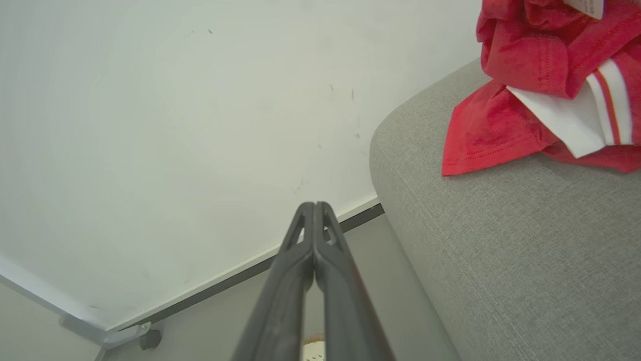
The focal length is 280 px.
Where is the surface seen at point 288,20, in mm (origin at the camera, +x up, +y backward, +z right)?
(295, -499, -59)

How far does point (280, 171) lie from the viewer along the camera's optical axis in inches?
26.08

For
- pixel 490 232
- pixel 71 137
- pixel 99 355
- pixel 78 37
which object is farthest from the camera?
pixel 99 355

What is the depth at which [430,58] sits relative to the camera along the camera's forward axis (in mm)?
550

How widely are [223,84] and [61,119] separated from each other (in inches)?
13.95

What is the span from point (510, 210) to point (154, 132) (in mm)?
648

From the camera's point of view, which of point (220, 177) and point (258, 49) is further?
point (220, 177)

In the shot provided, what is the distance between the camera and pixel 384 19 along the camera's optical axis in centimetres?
50.8

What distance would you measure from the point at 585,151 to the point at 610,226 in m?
0.053

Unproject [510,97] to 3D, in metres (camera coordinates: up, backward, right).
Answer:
(0.069, -0.222, 0.158)

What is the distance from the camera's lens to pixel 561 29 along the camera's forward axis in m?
0.190

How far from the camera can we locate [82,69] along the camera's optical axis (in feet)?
1.673

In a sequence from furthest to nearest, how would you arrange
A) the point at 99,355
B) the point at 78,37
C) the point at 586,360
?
the point at 99,355 > the point at 78,37 > the point at 586,360

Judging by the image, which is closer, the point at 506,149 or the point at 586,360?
the point at 586,360

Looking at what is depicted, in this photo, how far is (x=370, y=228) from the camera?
0.740 m

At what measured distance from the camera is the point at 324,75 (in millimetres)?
554

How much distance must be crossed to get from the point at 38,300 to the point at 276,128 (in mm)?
882

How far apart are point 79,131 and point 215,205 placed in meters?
0.328

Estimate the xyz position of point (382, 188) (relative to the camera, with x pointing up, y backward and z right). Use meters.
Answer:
(-0.013, -0.422, 0.096)

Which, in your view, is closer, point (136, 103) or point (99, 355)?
point (136, 103)

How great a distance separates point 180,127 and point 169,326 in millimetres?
686

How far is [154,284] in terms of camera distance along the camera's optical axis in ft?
2.739

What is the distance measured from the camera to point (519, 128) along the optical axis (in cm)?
21.8
